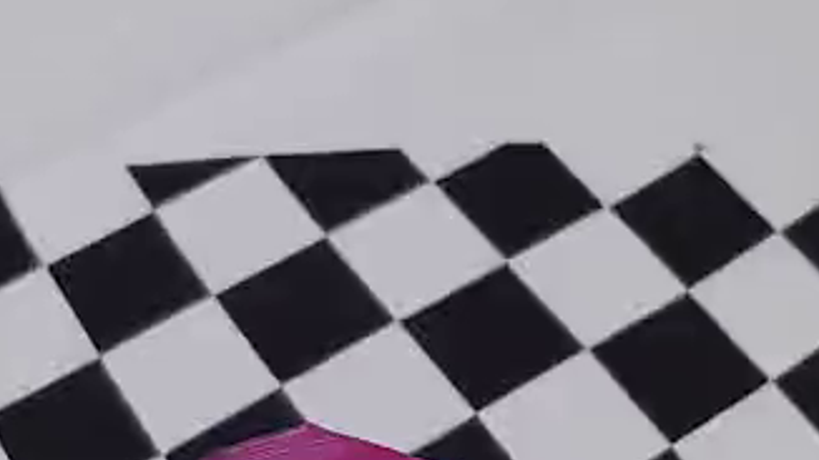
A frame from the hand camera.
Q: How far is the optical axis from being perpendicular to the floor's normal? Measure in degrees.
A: 52
